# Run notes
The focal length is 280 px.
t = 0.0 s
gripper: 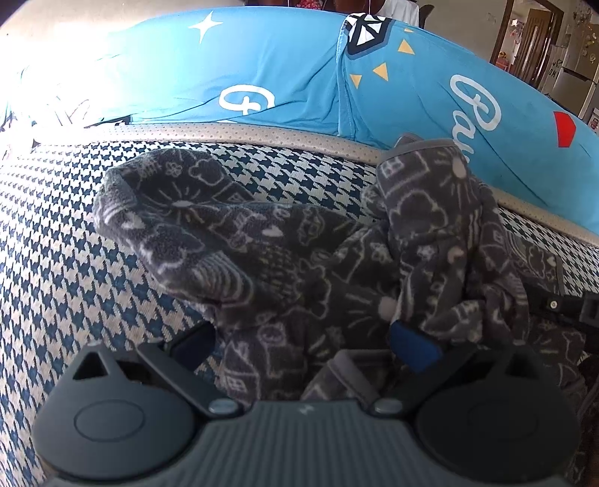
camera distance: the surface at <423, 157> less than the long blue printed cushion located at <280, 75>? yep
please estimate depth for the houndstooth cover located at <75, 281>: 0.184 meters
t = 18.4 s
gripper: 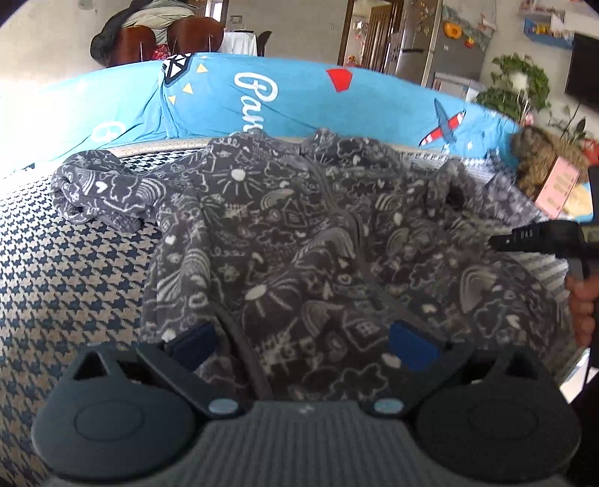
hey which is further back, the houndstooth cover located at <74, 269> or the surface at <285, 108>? the surface at <285, 108>
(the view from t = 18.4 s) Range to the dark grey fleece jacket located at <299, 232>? 0.282 meters
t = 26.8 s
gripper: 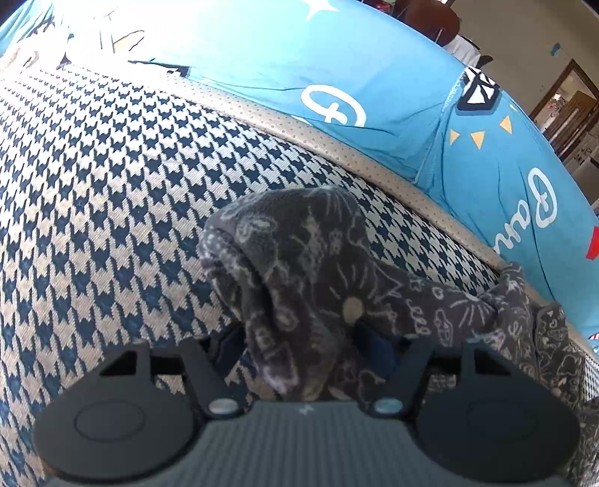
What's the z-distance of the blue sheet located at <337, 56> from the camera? 0.245 meters
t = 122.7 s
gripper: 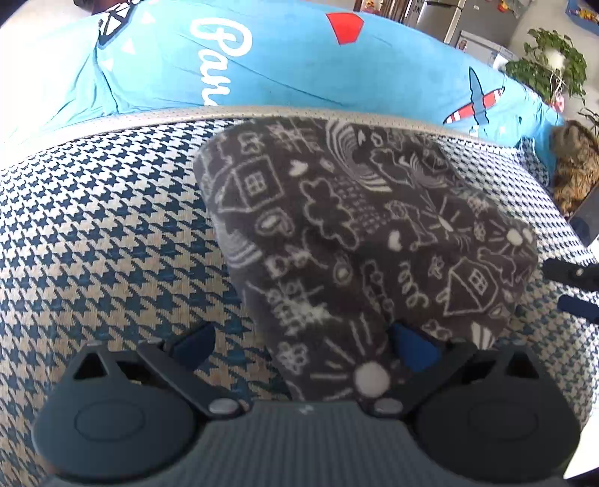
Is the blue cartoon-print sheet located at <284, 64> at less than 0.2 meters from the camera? nope
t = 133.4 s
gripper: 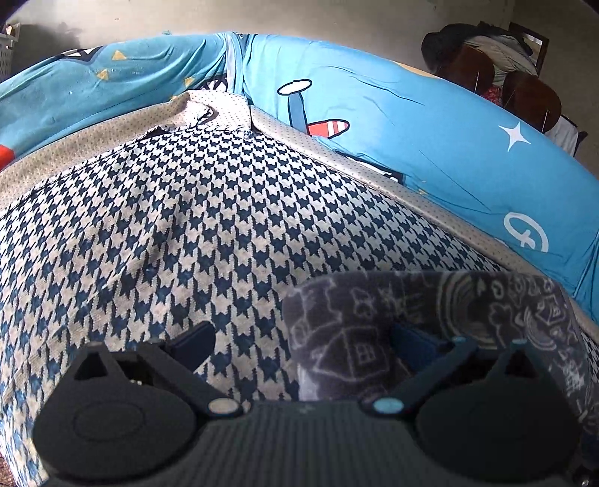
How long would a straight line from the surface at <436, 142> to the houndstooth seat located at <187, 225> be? 0.326 meters
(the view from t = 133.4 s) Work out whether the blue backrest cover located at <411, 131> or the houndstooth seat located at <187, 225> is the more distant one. the blue backrest cover
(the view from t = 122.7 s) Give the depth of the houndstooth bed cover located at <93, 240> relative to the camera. 0.187 meters
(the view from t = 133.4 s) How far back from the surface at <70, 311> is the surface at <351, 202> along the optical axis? 0.165 meters
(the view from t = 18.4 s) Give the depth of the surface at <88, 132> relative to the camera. 0.366 meters
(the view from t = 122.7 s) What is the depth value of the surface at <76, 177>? 0.217 meters
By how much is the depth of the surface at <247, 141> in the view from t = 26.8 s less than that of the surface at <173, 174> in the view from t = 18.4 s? 0.040 meters
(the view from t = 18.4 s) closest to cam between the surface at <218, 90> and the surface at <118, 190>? the surface at <118, 190>
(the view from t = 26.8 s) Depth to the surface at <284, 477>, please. 0.039 meters
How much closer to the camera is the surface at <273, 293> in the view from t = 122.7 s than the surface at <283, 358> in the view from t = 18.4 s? 0.022 meters
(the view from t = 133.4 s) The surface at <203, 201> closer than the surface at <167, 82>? yep
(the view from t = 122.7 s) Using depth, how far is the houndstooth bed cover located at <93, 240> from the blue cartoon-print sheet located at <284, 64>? 0.317 meters
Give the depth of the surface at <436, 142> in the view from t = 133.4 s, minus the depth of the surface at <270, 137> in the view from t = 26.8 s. 0.053 meters
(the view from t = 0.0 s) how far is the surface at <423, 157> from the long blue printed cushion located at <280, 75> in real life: 0.230 meters
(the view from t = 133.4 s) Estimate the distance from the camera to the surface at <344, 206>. 0.311 meters
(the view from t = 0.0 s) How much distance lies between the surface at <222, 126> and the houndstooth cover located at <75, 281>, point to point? 0.250 meters
